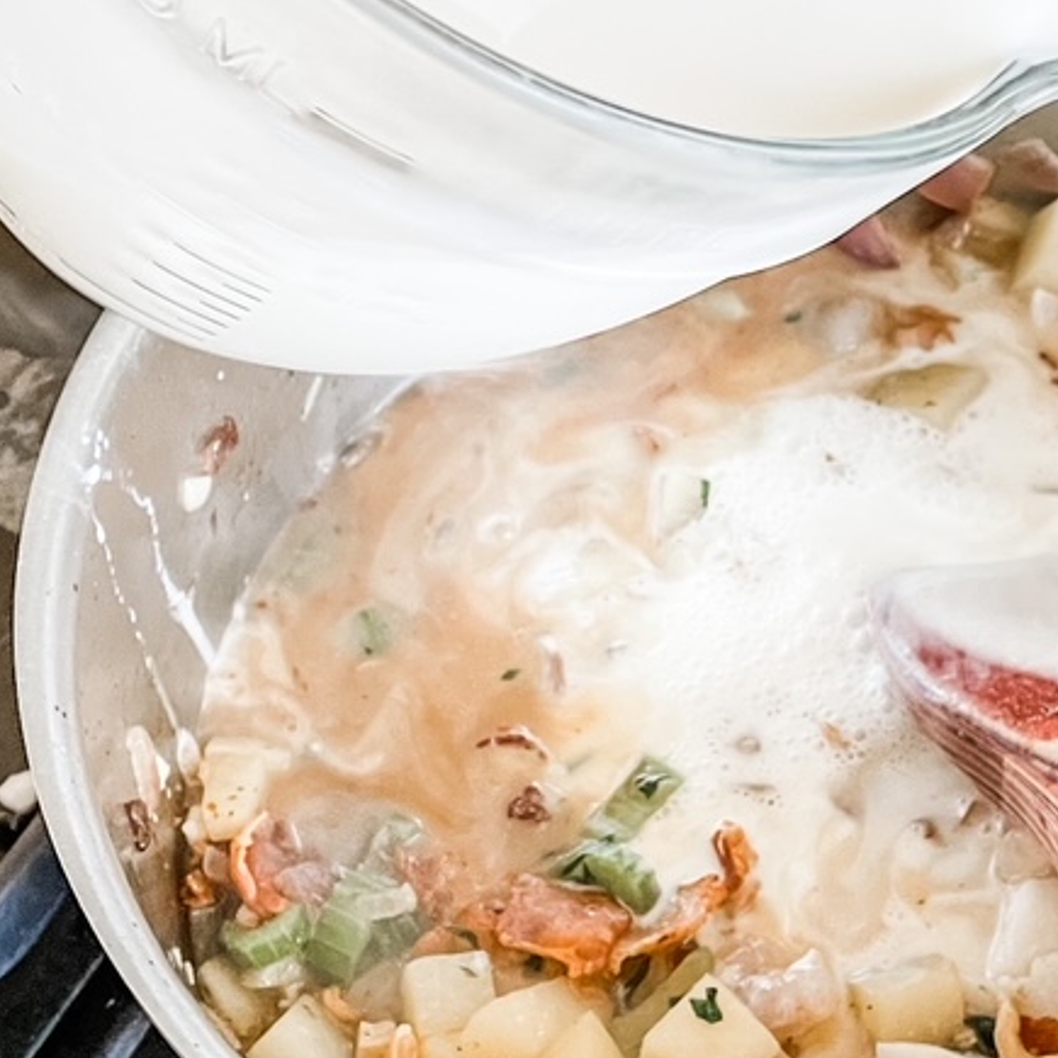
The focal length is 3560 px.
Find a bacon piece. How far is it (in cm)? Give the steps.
Position in the image: (604, 920)
Edge pixels: (482, 937), (752, 886)
Apparent size = √((752 − 482)² + (937 − 886)²) = 275 px
True size ≈ 4.1 cm
Distance = focal length × true size / apparent size = 3560 × 4.1 / 275 = 53.1 cm
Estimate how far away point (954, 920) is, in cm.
54.2
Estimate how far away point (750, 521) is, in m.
0.590
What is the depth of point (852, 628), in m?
0.571
